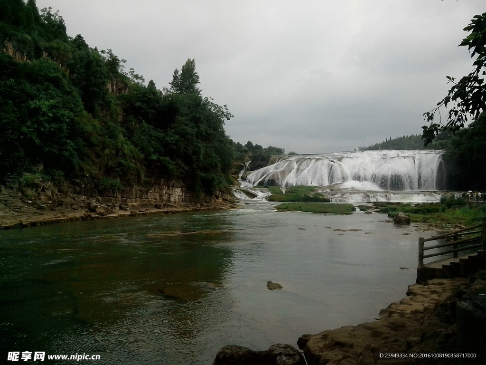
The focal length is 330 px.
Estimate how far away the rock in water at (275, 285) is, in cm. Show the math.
Edge pixels: (266, 286), (282, 286)
True size: about 31.2 cm
Apparent size = 282 - 266 = 16 px
Distance from the camera = focal length * true size / apparent size = 330 * 31.2 / 16 = 643.5 cm
